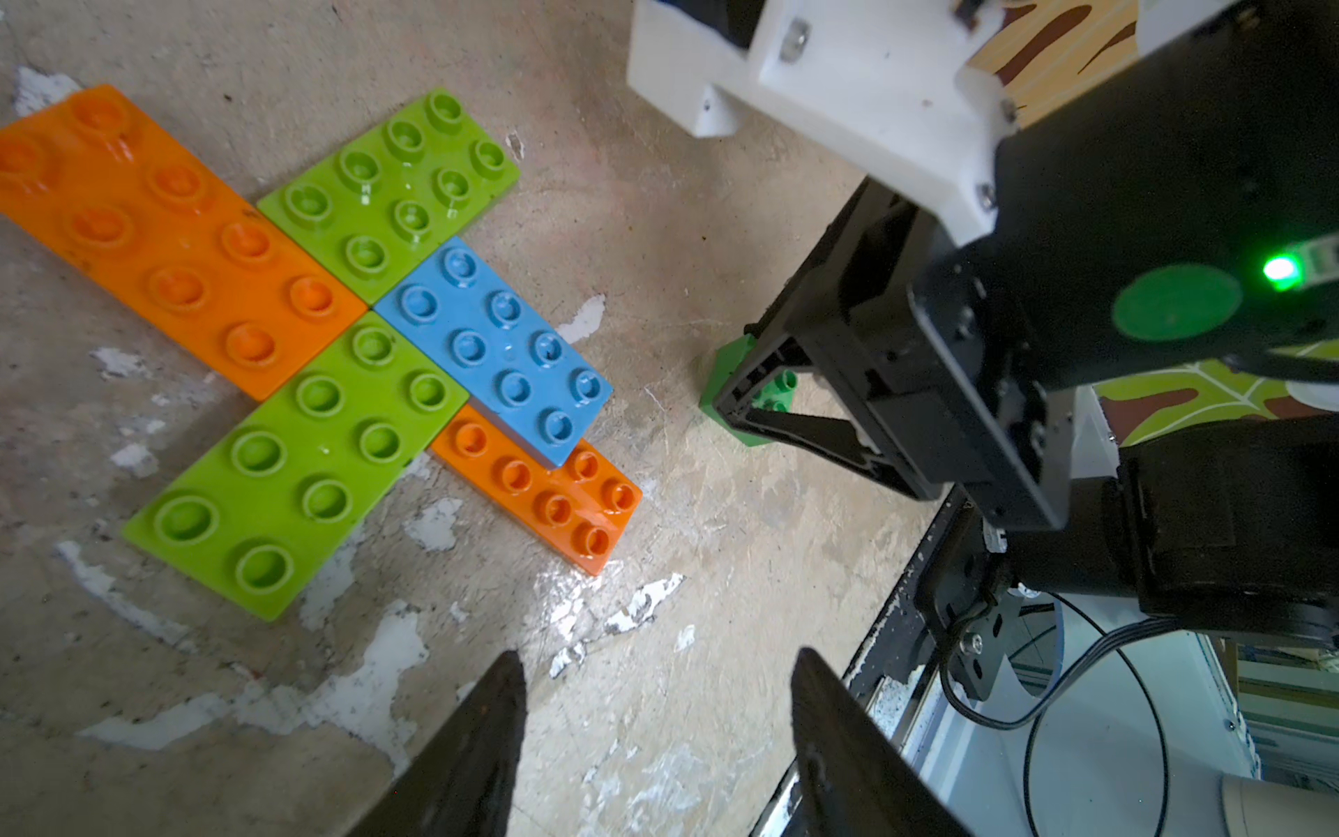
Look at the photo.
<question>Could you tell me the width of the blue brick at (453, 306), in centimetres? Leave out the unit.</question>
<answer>3.1</answer>
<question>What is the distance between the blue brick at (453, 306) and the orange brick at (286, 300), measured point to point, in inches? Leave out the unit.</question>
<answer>1.5</answer>
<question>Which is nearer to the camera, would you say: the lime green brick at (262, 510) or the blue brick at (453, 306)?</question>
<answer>lime green brick</answer>
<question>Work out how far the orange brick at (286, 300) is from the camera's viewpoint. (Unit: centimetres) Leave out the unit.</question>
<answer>11.2</answer>
